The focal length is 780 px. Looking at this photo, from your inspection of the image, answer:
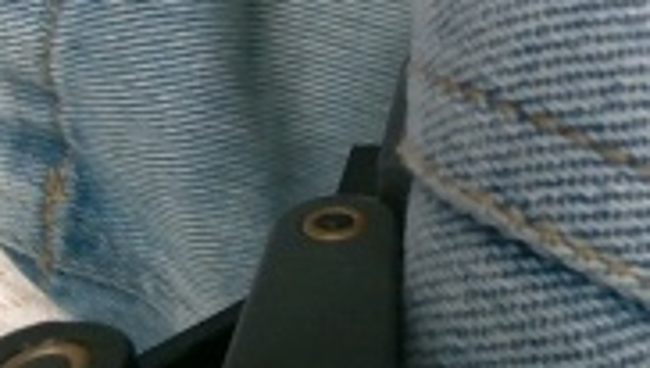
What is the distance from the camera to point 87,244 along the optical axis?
13.0 centimetres

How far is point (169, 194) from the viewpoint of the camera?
12.0 centimetres

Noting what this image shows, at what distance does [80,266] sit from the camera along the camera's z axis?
13.2 centimetres

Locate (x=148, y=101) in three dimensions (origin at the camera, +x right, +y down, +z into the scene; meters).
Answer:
(-0.023, -0.011, 0.113)

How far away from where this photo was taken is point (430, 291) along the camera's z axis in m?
0.066

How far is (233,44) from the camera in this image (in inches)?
4.45

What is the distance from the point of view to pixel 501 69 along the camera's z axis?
0.199 ft

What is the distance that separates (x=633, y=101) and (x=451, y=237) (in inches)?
0.73

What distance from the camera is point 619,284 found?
5.8 cm

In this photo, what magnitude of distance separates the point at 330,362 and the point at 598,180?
25 mm

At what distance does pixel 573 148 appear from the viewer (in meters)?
0.058

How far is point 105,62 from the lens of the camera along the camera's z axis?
0.367 ft

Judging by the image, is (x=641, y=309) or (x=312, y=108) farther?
(x=312, y=108)

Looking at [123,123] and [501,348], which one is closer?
[501,348]

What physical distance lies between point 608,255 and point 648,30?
0.059ft

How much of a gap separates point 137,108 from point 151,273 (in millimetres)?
29

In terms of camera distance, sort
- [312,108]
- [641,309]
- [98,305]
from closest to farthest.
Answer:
[641,309] → [312,108] → [98,305]

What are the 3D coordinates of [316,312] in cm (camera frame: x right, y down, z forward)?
(0.0, 1.1, 6.9)

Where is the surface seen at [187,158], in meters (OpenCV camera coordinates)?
(-0.019, -0.004, 0.116)

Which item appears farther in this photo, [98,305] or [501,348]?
[98,305]

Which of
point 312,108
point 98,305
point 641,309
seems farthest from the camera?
point 98,305

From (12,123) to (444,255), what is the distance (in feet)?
0.263
